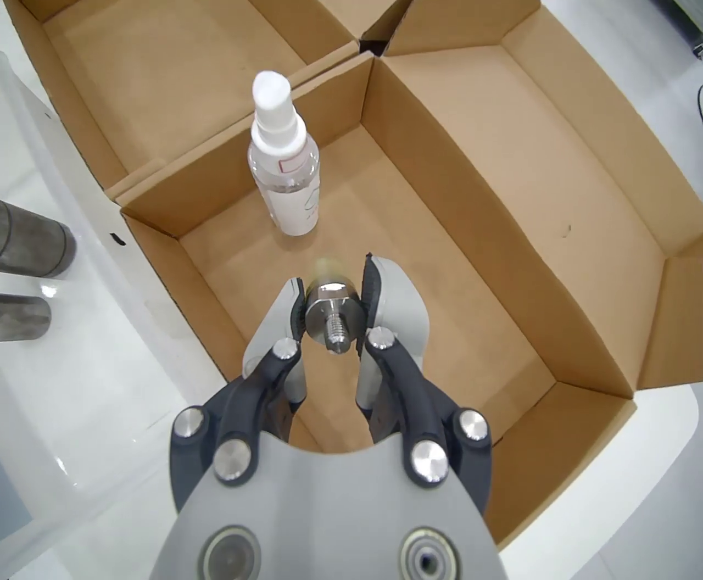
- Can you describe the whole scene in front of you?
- My gripper is holding a small metal part with a threaded end above an open cardboard box. A clear spray bottle with a white top stands in the box, and part of another open box is visible beside it. To the left, two grey metallic cylinders sit in what looks like a clear or whitish container.
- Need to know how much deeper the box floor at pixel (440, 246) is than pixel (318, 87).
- Depth difference is 5.8cm.
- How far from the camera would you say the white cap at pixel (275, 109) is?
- Roughly 10.2cm from the viewpoint.
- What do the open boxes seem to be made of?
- Brown cardboard
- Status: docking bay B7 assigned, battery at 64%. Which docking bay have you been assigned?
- Bay B7
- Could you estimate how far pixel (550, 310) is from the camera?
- Approximately 19.5cm.
